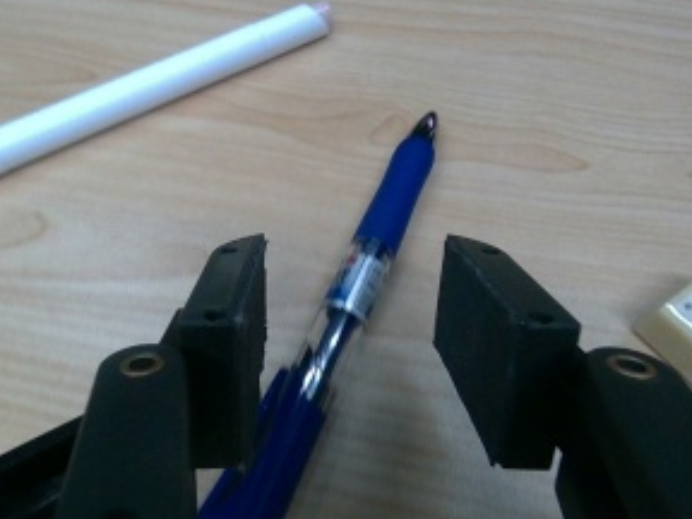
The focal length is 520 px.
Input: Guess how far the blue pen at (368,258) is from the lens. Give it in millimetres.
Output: 126 mm.
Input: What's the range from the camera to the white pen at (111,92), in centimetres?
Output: 15.6 cm.
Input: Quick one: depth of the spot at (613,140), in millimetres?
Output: 166 mm.
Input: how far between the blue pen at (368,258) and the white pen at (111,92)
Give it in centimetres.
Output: 9.8 cm.
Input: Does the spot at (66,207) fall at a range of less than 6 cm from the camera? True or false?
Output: False.
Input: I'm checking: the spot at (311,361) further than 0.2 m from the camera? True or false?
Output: False.
